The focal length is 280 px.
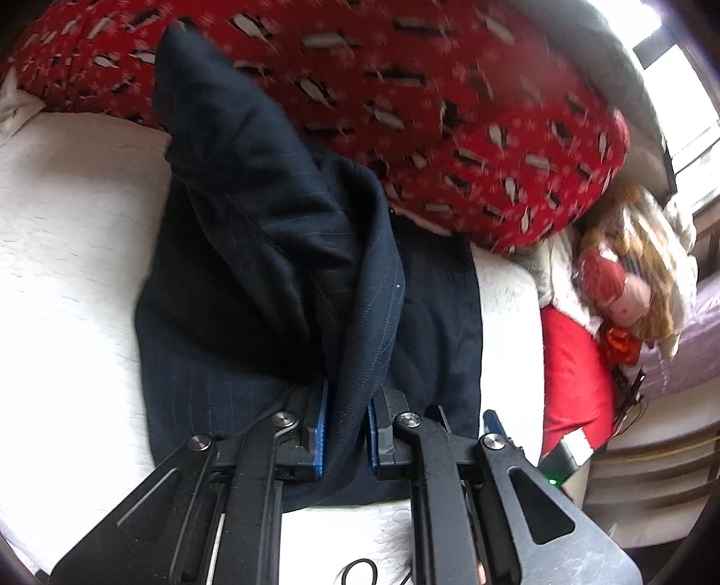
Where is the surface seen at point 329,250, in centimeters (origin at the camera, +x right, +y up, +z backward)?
(-0.8, 1.8, -11.1)

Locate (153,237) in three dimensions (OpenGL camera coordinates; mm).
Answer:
(-168, 50, -192)

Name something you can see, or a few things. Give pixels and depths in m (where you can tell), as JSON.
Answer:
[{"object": "window", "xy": [680, 59]}, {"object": "dark pinstriped garment", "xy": [279, 252], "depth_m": 0.116}, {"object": "red pillow", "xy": [405, 113], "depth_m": 0.254}]

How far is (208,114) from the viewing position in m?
0.093

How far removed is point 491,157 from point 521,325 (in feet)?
0.794

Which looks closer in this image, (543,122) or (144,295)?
(144,295)

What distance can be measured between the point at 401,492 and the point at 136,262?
0.297 meters

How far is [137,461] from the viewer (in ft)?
0.424

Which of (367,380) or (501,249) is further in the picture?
(501,249)

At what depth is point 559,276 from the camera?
489 mm

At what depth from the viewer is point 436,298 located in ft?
0.832

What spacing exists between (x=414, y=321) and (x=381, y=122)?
22.2 cm

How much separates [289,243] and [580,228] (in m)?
0.878

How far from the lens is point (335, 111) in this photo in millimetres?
262

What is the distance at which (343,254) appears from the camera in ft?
0.367

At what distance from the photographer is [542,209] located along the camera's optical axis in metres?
0.332

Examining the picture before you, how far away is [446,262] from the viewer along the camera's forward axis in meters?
0.278
